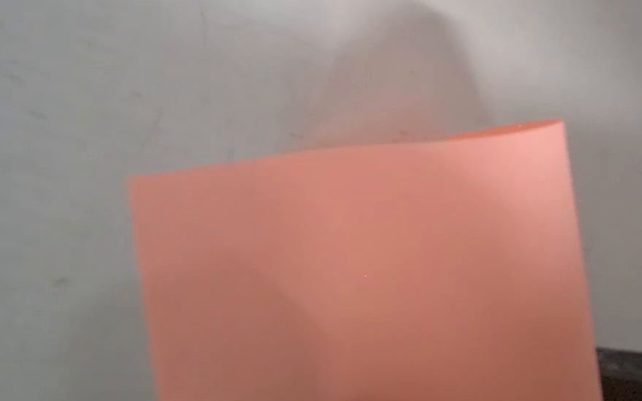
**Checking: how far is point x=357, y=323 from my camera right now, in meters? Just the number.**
0.097

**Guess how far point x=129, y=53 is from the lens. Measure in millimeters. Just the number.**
84

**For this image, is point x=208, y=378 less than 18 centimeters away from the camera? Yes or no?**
Yes

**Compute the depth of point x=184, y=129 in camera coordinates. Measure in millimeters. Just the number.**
88

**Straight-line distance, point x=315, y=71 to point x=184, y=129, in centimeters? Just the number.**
2.6

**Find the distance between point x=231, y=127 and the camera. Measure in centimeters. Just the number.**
9.1

